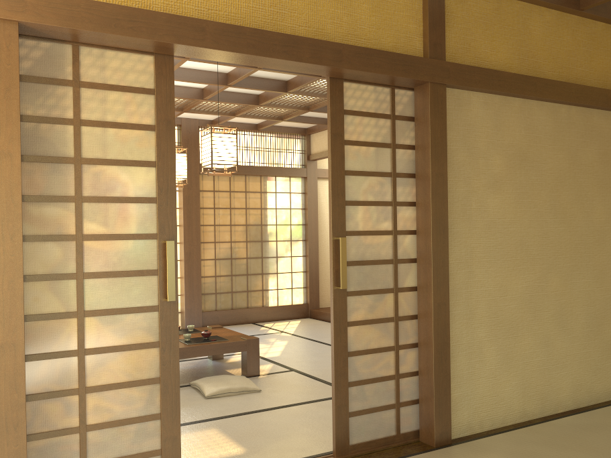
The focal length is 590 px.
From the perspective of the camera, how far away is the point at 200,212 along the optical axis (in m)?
8.57

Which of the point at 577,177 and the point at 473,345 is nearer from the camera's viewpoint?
the point at 473,345

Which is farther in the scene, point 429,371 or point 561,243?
point 561,243

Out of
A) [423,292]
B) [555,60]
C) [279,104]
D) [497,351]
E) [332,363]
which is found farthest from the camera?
[279,104]

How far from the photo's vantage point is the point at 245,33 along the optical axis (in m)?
3.01

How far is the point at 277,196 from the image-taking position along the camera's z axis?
30.2 feet

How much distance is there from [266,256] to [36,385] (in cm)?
648

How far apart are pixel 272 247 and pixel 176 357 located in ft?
20.3

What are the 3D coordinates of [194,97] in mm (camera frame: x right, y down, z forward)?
(-1286, -1516, 6866)

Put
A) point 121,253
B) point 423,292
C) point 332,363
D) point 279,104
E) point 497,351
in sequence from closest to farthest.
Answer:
1. point 121,253
2. point 332,363
3. point 423,292
4. point 497,351
5. point 279,104

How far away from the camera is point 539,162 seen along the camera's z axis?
4.23 metres

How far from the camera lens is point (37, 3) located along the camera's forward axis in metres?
2.52

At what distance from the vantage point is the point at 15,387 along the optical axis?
2460 mm

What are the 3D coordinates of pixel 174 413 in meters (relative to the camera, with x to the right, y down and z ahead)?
(-0.66, 0.93, 2.98)

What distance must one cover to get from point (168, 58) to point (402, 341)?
2.17 metres

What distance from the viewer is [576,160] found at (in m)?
4.44

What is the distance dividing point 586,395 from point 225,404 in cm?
273

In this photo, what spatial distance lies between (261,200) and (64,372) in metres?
6.47

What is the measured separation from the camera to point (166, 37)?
2803 mm

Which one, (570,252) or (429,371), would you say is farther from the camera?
(570,252)

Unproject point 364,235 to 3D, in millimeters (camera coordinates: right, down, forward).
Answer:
(357, 41, 3613)

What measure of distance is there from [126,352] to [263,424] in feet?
5.04

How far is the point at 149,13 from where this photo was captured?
2764 mm
